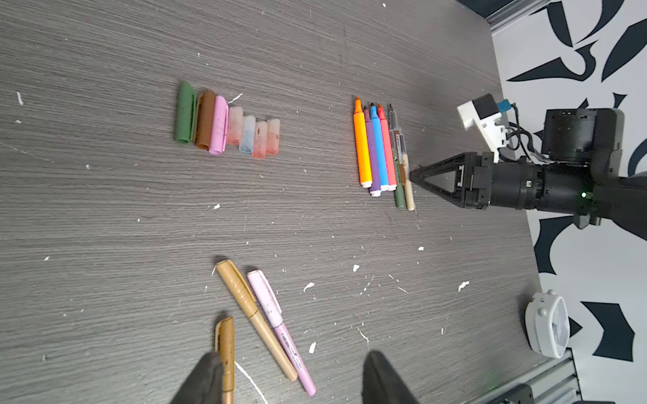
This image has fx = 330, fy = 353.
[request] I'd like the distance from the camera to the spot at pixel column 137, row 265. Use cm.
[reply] That's 26.8 cm.
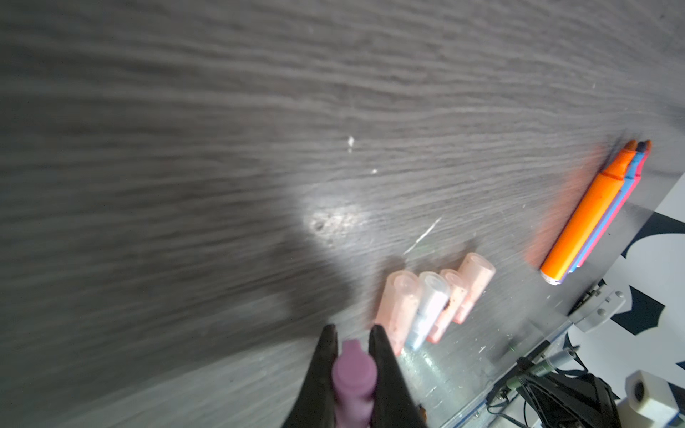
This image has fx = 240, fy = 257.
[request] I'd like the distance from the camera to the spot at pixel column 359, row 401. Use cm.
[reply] That's 6.5 cm.
